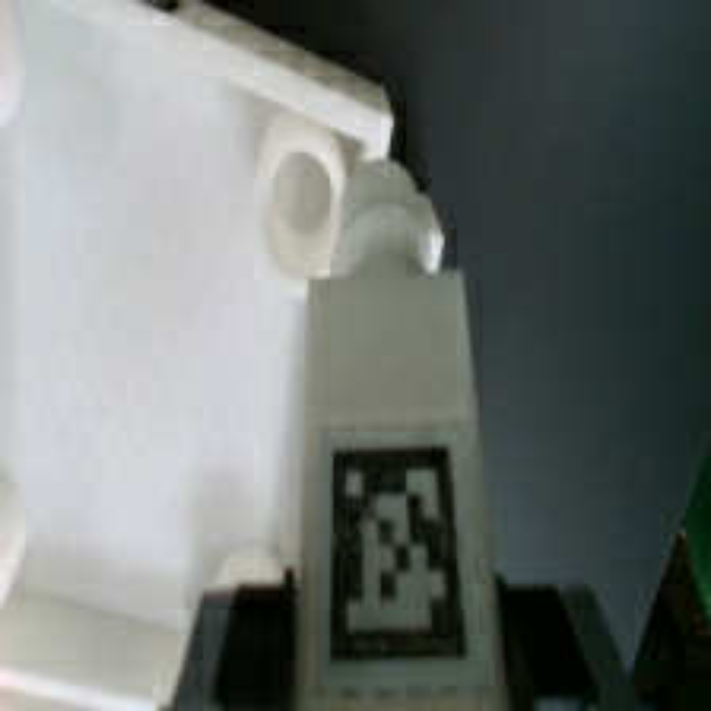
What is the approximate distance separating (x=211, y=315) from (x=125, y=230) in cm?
3.5

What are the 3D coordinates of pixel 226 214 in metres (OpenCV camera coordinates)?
(-0.051, -0.029, 0.191)

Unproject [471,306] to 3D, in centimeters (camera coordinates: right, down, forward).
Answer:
(4.6, -1.0, 20.9)

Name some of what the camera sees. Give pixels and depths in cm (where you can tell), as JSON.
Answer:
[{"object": "leg", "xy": [398, 414]}, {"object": "tabletop", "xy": [128, 350], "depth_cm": 20.1}]

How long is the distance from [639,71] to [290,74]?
135 mm

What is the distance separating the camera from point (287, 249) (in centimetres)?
18.2

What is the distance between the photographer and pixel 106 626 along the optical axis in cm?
22.5

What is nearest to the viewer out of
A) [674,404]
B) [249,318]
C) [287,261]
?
[287,261]

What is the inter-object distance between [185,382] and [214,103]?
66 millimetres

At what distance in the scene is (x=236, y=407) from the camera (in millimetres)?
211

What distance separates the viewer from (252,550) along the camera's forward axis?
223 mm

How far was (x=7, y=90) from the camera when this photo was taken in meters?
0.174

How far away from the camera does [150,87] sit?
0.178 m

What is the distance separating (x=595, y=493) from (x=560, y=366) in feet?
0.147

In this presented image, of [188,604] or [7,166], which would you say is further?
[188,604]

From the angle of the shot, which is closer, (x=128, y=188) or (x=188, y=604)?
(x=128, y=188)

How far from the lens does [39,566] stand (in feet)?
0.729

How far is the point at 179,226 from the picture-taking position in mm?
191
